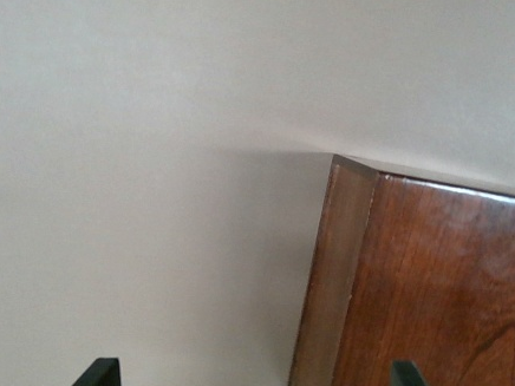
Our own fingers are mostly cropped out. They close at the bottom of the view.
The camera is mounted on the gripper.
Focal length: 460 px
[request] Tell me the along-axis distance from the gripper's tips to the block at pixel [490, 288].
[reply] 24.7 cm ahead.
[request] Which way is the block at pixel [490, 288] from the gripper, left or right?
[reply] Easy: right.
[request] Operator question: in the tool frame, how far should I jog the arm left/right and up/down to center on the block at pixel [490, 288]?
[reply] It's 19.7 cm right and 2.9 cm down in the gripper's frame.
